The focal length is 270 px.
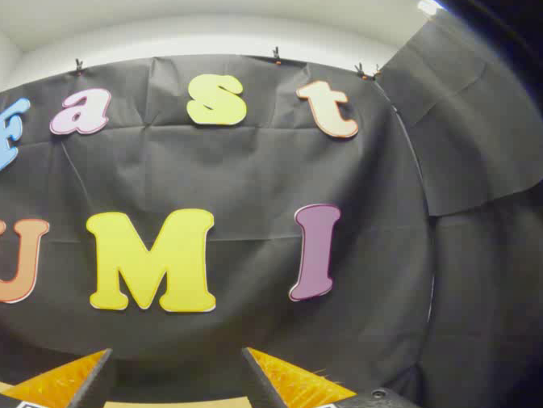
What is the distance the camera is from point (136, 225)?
0.622 m

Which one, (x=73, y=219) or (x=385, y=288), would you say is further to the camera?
(x=385, y=288)

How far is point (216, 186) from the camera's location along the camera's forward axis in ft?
2.424

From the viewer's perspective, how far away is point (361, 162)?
0.929 m

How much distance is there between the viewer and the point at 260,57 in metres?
1.059

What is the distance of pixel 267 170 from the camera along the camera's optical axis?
820 mm

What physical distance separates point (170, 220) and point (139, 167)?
8.21 inches

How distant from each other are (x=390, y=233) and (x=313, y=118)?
0.553 m

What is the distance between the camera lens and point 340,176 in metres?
0.881

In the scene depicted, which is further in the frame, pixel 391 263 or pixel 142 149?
pixel 391 263

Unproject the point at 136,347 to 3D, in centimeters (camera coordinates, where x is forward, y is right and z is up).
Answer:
(51.3, -33.0, -43.5)

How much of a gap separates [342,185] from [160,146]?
610 mm

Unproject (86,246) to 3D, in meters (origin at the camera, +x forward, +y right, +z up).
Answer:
(0.552, -0.489, -0.120)

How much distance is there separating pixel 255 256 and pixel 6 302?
0.758m

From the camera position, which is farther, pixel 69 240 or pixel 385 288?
pixel 385 288

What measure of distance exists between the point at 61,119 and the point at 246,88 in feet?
2.349

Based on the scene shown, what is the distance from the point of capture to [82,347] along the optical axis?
0.447 m

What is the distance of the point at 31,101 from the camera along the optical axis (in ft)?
2.054

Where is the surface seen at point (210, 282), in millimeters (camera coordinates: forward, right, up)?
(635, -155, -233)

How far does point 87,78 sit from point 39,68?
1.547 feet

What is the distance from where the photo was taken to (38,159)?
57.3cm
